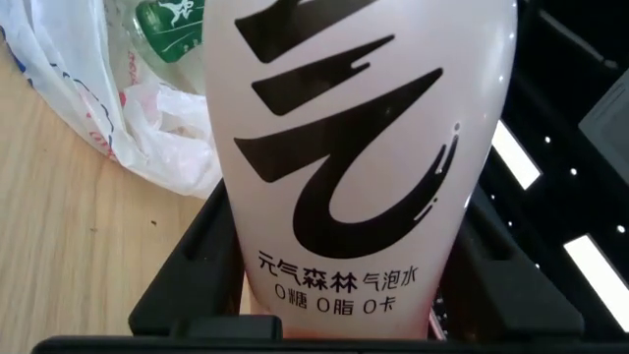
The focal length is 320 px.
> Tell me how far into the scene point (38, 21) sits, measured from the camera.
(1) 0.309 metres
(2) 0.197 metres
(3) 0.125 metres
2
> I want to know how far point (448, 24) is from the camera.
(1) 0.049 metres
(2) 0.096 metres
1
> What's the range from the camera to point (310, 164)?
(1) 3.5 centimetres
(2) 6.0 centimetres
2
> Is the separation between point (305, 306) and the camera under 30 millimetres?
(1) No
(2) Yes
1
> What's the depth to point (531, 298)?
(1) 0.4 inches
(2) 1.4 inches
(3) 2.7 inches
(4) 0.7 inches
3
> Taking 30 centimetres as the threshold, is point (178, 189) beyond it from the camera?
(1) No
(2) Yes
1
